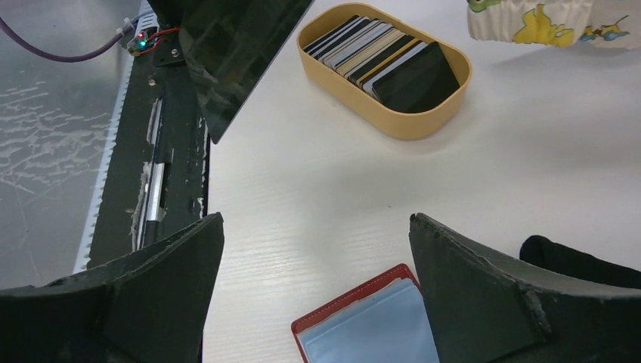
If x were measured leftward from the right edge, which of the black cloth @ (543, 253) and the image centre would have the higher x, the object or the centre?
=> the centre
What sign is the black cloth @ (543, 253)'s horizontal offset from centre if rightward counts as positive, negative or positive?
=> positive
